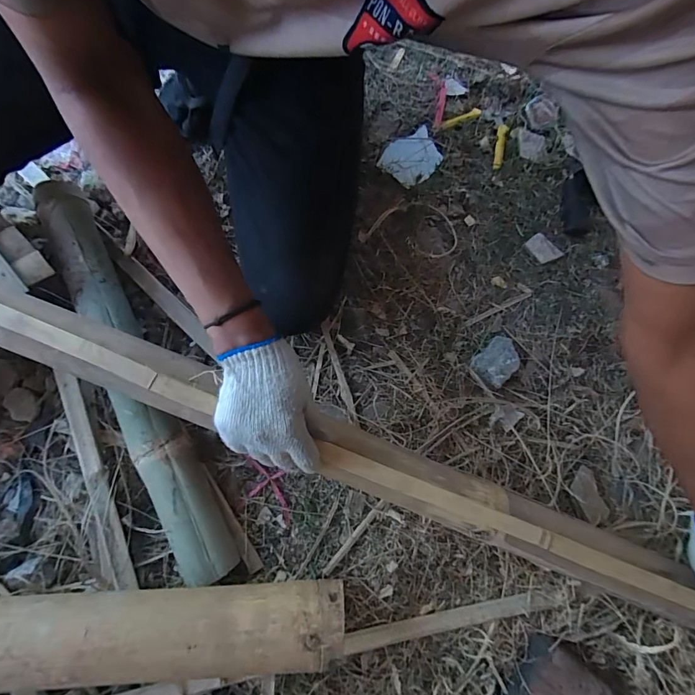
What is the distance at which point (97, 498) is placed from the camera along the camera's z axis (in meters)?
0.531

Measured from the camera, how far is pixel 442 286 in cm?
64.3

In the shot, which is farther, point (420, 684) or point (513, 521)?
point (420, 684)

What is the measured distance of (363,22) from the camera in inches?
9.39

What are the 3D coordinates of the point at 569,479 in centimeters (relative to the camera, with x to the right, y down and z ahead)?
(32.1, 19.0, 57.4)

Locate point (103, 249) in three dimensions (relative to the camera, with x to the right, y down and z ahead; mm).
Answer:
(-365, -147, 594)

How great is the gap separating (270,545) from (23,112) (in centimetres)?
65.6

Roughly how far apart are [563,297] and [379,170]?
0.370 m

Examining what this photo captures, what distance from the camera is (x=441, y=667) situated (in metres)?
0.514

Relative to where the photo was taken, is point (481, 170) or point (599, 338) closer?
point (599, 338)

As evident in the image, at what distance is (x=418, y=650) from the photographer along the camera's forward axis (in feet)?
1.701

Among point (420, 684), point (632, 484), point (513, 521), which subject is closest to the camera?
point (513, 521)

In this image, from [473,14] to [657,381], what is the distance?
0.313 metres

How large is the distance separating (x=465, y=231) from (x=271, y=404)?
46.5cm

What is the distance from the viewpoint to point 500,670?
20.07 inches

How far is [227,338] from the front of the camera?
1.233 ft

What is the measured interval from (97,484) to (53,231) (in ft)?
1.189

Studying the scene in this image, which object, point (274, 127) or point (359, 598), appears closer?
point (274, 127)

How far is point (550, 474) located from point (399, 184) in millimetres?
515

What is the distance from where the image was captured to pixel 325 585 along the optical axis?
445 millimetres

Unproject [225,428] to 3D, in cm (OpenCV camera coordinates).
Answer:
(-11.6, 7.7, 37.8)

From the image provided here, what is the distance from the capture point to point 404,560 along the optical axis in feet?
1.781

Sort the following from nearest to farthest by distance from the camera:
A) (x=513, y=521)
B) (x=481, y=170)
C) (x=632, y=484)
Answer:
(x=513, y=521) < (x=632, y=484) < (x=481, y=170)
